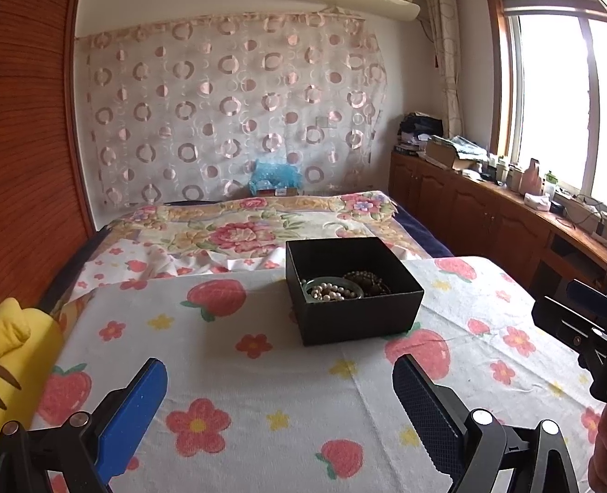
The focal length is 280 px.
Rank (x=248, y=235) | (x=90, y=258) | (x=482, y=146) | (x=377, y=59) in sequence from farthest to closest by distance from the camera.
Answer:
(x=377, y=59), (x=482, y=146), (x=248, y=235), (x=90, y=258)

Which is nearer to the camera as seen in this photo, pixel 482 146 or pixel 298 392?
pixel 298 392

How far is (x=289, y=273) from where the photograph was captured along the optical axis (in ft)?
1.120

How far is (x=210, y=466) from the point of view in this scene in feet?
0.506

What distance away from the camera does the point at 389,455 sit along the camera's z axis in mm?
169

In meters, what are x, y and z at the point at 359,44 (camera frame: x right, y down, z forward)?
(0.463, -1.589, 1.760)

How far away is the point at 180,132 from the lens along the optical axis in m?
1.796

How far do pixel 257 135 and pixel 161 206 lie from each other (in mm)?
980

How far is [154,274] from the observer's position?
0.733 meters

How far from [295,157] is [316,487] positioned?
2155 millimetres

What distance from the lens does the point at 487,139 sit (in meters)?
1.633

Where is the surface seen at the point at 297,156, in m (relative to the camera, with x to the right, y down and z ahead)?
(-0.036, -0.703, 2.121)

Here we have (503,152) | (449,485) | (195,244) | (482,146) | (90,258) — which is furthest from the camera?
(482,146)

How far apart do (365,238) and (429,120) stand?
6.807 ft

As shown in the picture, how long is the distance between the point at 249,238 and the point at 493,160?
166.6 centimetres

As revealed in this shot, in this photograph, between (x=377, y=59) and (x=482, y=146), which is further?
(x=377, y=59)

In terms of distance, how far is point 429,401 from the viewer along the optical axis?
2.99 inches

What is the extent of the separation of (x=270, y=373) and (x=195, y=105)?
2021 millimetres

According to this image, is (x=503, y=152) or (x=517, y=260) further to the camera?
(x=503, y=152)

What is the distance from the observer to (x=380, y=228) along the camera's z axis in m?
1.264

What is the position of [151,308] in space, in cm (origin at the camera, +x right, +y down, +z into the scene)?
(-19.1, 7.5, 31.2)

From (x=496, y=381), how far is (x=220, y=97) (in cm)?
211.5

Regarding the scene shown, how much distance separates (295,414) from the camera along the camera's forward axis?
20.4cm
